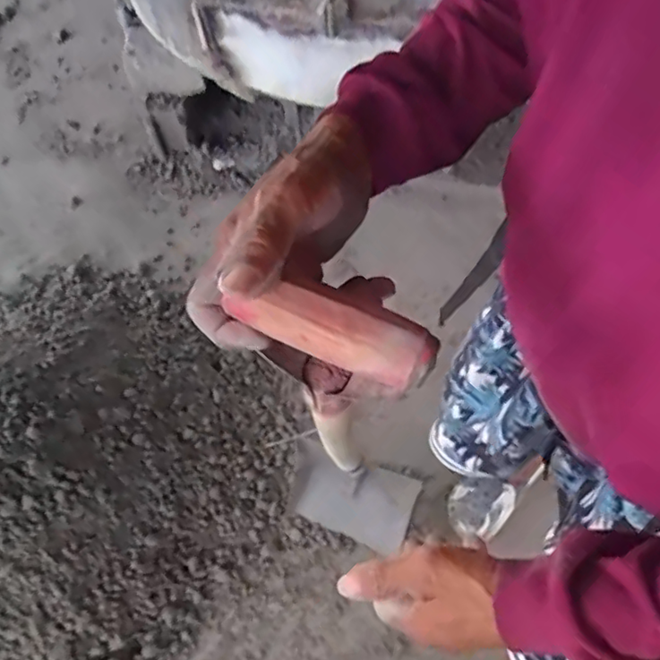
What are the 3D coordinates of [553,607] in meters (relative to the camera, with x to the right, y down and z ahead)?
(0.123, 0.152, 0.322)

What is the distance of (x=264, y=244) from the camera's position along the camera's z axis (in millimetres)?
278

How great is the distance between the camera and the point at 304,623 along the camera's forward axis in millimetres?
1146

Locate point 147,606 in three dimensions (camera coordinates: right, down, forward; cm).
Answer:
(-35.9, 54.3, 115.3)

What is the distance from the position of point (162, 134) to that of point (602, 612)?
1.769 metres

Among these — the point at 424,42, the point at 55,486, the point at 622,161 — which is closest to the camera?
the point at 622,161

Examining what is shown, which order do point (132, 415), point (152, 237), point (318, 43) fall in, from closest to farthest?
point (318, 43) → point (132, 415) → point (152, 237)

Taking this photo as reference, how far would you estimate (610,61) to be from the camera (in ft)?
0.789

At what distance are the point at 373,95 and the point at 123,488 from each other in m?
1.031

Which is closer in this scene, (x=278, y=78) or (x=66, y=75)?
(x=278, y=78)

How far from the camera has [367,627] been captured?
114.5 cm

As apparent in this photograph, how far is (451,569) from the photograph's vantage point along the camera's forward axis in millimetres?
358

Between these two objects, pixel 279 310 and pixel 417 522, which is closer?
pixel 279 310

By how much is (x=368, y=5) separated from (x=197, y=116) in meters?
0.948

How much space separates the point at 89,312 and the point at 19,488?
1.714 ft

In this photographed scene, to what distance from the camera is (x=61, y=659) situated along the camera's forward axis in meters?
1.089

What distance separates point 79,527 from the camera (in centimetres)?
111.9

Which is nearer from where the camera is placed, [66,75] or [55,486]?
[55,486]

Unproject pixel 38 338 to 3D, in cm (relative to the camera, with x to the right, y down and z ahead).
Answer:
(-66.1, 2.1, 133.1)

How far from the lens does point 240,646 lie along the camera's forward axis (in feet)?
3.766

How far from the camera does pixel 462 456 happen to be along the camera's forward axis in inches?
30.97

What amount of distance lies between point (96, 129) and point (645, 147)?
204.0cm

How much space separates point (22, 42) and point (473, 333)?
2.284 meters
